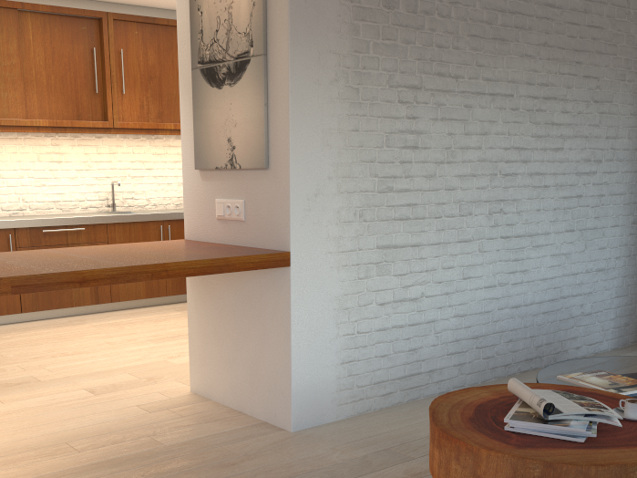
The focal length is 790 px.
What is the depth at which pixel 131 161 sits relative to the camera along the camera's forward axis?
8.18 metres

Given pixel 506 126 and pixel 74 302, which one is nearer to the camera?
pixel 506 126

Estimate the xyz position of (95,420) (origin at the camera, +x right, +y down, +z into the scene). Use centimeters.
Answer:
(-120, 97, 414)

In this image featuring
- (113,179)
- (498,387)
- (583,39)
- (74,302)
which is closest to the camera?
(498,387)

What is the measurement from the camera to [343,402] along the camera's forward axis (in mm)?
4167

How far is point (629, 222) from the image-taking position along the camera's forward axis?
584 cm

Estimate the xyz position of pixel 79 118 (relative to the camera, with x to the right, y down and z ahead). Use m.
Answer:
(-2.20, -1.10, 7.41)

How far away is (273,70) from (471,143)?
1.35m

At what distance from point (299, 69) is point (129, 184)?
4.71 meters

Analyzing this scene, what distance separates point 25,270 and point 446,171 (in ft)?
7.86

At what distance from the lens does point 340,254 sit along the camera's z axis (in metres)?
4.08

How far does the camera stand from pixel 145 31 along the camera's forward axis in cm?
775

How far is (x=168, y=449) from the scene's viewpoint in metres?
3.69

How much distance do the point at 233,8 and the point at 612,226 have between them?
123 inches

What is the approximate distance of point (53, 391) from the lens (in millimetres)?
4687

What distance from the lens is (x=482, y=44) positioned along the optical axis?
4664 mm

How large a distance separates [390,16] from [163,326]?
3.59 metres

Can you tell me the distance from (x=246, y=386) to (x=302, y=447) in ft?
2.08

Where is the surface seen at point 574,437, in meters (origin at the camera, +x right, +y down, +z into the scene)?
(0.82, 0.63, 2.52)

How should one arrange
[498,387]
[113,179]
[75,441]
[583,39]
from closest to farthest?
[498,387] → [75,441] → [583,39] → [113,179]

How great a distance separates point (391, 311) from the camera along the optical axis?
14.3 feet

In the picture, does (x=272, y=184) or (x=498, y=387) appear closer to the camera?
(x=498, y=387)

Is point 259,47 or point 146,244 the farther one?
point 146,244
